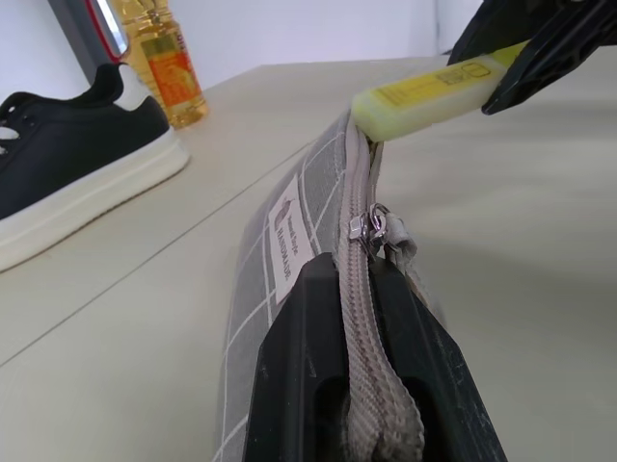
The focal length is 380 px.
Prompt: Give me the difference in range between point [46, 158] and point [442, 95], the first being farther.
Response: Approx. 15.0 centimeters.

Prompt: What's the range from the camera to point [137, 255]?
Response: Approx. 27.6 centimeters.

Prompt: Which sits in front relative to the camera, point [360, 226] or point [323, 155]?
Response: Point [360, 226].

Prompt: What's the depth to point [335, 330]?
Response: Approx. 6.5 centimeters.

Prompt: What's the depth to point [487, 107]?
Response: Approx. 16.2 centimeters.

